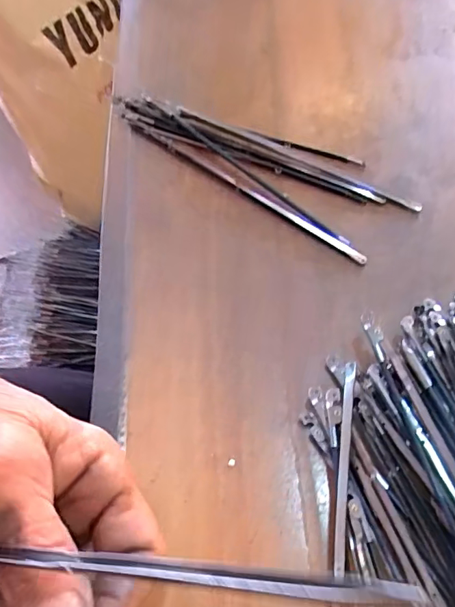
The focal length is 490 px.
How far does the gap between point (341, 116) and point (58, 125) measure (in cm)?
57.8

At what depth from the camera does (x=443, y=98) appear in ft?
1.206

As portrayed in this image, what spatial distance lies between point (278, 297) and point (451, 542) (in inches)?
6.10

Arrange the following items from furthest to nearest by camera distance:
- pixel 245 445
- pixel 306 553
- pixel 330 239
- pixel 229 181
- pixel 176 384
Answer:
pixel 229 181
pixel 330 239
pixel 176 384
pixel 245 445
pixel 306 553

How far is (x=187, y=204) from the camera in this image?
0.327 metres

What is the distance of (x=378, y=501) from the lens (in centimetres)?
20.0

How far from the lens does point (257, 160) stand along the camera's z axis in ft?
1.097

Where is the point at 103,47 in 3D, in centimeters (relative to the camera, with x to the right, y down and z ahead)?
(-16.0, -34.1, 80.7)

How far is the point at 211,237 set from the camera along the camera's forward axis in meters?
0.312

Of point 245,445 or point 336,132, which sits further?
point 336,132

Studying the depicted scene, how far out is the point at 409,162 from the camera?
0.330 meters

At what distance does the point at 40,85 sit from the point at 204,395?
0.662 metres

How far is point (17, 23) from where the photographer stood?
750 millimetres

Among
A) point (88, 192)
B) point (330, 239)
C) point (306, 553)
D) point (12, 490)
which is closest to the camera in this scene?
point (12, 490)

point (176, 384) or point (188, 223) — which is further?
point (188, 223)

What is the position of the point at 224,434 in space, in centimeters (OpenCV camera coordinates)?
(-0.1, 6.6, 24.0)

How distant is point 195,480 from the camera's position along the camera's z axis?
22.7 cm

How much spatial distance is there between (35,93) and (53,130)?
0.058m

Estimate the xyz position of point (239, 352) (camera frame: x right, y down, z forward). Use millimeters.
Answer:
(8, 27, 265)

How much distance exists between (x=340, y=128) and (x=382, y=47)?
95 mm

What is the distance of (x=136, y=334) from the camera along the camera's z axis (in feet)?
0.917

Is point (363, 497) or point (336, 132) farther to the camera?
point (336, 132)

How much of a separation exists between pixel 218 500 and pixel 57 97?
71.1cm
